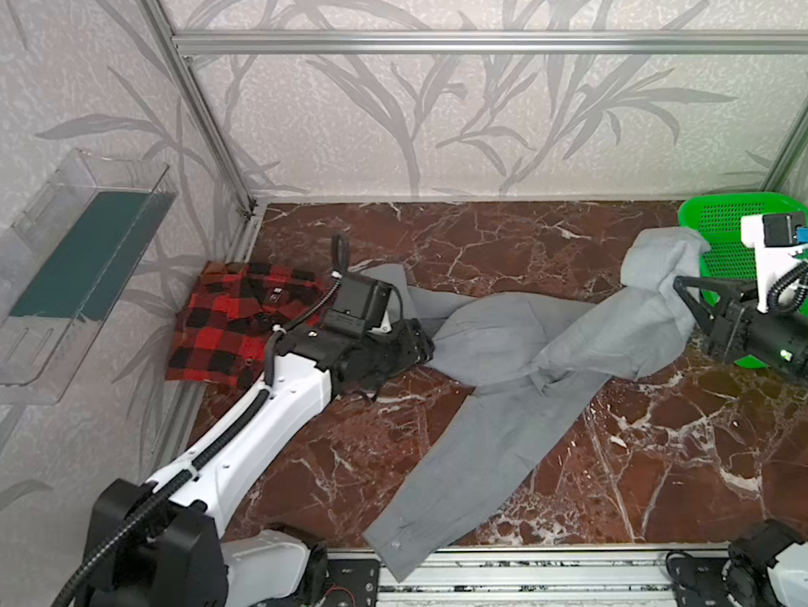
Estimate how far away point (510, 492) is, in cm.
84.8
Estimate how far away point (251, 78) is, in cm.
104.6
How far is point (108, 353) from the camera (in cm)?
83.8
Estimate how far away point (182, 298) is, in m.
1.028
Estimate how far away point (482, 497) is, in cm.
83.9
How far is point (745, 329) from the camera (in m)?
0.513
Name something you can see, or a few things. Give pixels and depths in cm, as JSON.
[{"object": "aluminium frame horizontal bar", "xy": [182, 40], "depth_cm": 96.4}]
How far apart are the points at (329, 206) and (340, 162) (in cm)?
10.6
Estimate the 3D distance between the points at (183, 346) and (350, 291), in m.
0.476
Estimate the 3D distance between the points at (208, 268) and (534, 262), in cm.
65.7
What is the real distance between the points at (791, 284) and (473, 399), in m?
0.582
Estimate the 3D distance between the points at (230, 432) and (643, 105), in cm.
95.3
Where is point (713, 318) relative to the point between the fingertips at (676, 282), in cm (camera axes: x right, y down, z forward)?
2.2, 3.4, -4.4
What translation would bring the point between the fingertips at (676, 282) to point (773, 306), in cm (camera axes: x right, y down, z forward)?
4.9, 1.6, -10.8
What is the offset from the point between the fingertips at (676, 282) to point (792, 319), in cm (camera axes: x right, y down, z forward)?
6.8, 2.7, -10.4
